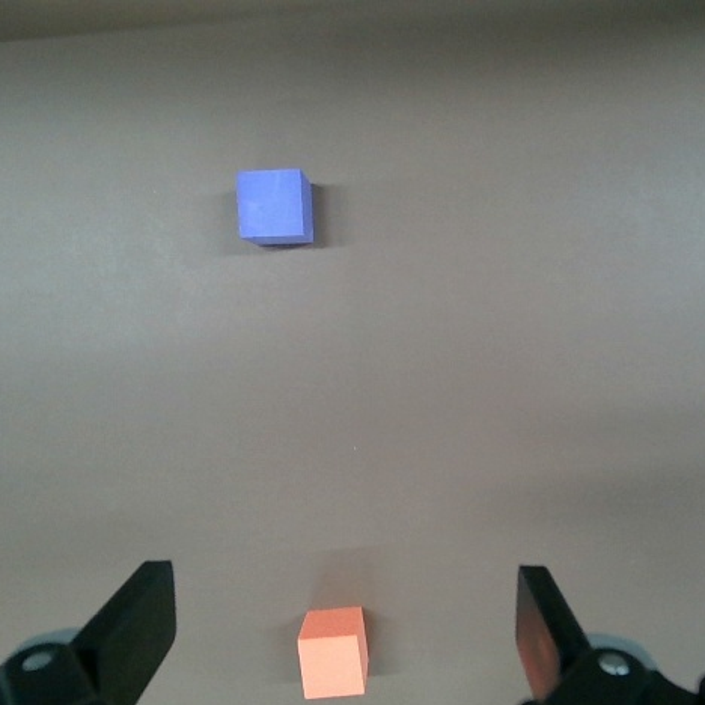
Would moving the gripper 200 millimetres in its pointing direction leave it still before the blue block at pixel (273, 196)? (Y/N)
=> Y
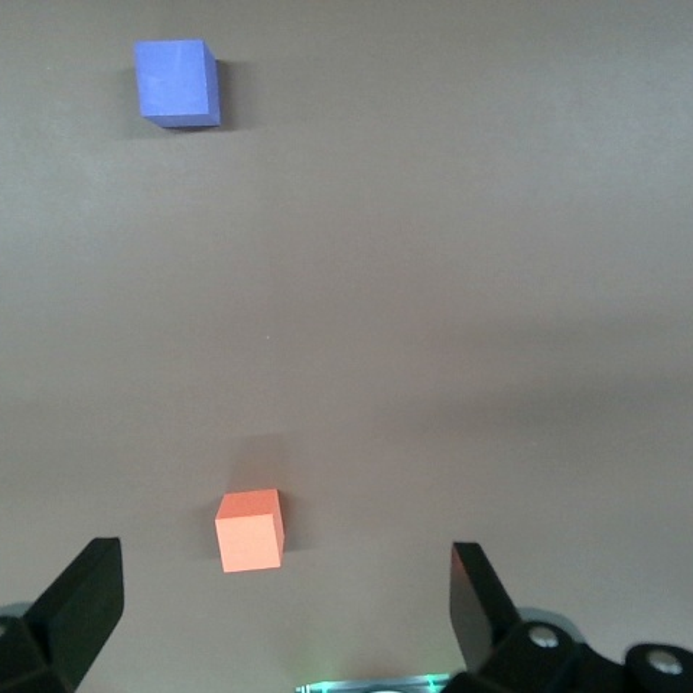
Would moving the gripper 200 millimetres in its pointing direction leave it still before the blue block at pixel (175, 71)? (Y/N)
=> Y
